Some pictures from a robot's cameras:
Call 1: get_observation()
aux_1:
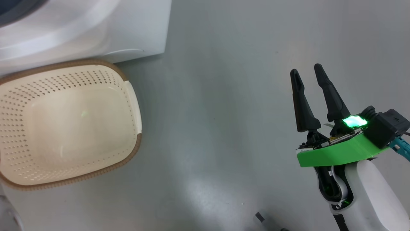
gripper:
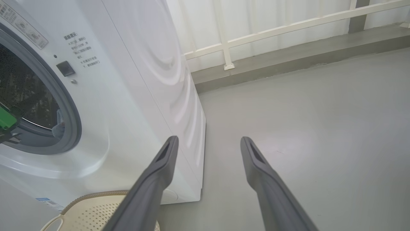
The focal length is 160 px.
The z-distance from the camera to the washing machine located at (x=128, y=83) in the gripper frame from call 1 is 10 in.
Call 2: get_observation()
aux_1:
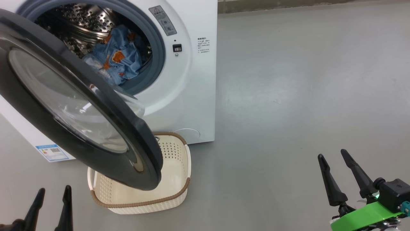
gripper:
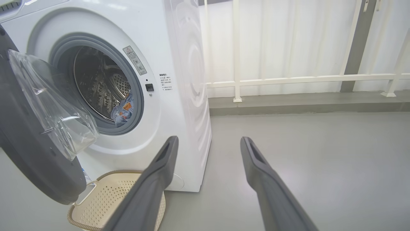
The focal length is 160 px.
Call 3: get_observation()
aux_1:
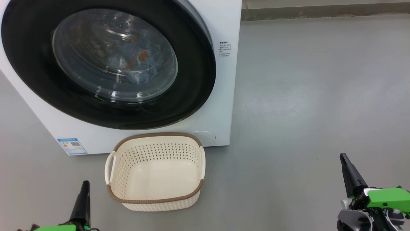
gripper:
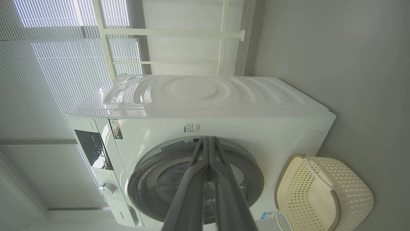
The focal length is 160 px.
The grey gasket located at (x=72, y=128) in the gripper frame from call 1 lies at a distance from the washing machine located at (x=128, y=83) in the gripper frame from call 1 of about 8 in.
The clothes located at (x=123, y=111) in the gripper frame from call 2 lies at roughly 25 in from the camera.
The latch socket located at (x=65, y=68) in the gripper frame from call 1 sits 10 in from the camera.
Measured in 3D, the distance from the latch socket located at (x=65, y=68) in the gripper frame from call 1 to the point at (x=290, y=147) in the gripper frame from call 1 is 26 in.
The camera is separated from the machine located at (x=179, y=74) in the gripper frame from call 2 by 18 in.
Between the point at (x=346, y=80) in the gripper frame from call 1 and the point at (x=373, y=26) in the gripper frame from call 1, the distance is 30 in.
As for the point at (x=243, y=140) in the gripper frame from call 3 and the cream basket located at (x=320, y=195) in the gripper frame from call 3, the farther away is the cream basket located at (x=320, y=195) in the gripper frame from call 3.
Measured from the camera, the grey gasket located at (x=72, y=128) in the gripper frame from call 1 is 13 in away.
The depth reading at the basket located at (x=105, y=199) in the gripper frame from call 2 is 26 in.
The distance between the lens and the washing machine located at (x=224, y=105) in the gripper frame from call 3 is 21 in.
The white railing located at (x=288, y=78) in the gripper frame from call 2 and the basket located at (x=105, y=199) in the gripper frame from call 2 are 57 in apart.
